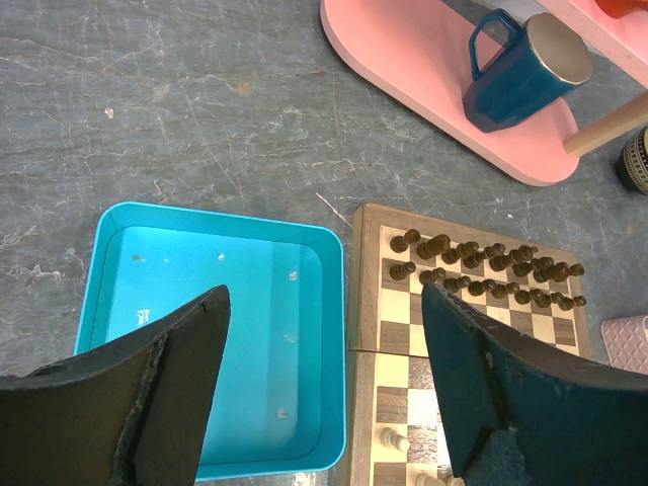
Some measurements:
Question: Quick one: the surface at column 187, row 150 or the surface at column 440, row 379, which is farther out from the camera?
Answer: surface at column 187, row 150

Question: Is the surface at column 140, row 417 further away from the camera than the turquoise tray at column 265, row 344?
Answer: no

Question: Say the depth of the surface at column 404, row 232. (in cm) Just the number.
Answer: 39.7

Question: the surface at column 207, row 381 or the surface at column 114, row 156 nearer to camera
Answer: surface at column 207, row 381

